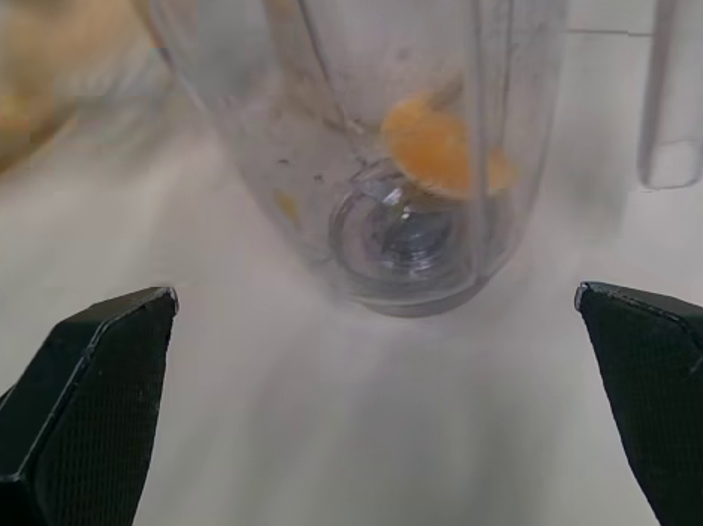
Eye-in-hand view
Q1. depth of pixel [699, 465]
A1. Close to 7.2 cm.

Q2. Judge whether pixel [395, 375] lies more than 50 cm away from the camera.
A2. No.

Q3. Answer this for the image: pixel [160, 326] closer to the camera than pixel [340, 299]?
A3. Yes.

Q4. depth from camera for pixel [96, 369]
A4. The depth is 6.9 cm.

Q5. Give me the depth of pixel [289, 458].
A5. Approximately 21.3 cm.

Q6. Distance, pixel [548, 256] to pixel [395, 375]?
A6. My estimate is 7.7 cm.

